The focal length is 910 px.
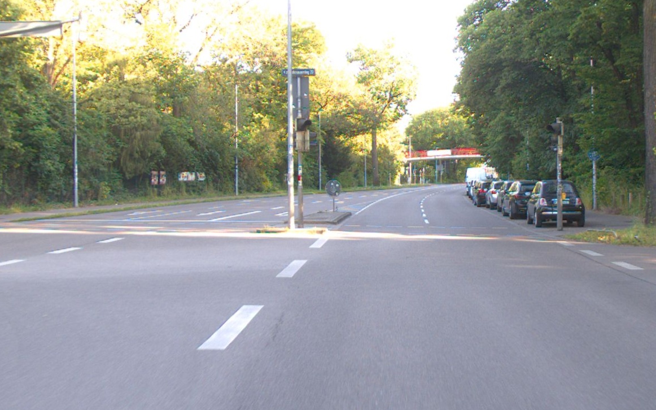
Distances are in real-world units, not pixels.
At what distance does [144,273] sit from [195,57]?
2145 inches

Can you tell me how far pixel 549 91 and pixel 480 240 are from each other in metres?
32.8

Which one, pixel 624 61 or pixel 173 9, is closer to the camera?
pixel 624 61

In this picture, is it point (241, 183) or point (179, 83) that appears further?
point (241, 183)

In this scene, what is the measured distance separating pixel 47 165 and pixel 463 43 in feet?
76.2

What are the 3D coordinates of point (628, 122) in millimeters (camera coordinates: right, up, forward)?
(12773, 3341, 37839)

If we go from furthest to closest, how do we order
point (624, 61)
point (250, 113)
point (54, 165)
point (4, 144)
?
point (250, 113), point (54, 165), point (4, 144), point (624, 61)

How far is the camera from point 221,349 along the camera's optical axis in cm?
839

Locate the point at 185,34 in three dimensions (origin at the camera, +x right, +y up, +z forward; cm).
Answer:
(-1034, 1181, 6708)

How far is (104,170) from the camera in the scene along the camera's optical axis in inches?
2081

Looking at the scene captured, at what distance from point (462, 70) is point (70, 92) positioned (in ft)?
72.7

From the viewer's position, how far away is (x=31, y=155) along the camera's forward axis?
4041cm

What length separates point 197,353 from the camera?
824cm

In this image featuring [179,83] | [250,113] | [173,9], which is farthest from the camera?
[250,113]

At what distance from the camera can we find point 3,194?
39.2 meters

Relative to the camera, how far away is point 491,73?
5434 cm

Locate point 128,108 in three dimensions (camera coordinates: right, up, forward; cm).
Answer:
(-1033, 483, 4842)

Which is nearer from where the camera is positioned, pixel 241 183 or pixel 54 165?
pixel 54 165

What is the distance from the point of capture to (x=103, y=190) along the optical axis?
164 ft

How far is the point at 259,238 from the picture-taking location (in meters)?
22.5

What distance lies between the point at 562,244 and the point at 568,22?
16108mm

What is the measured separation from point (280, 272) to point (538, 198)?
16971mm

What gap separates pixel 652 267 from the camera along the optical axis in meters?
15.3
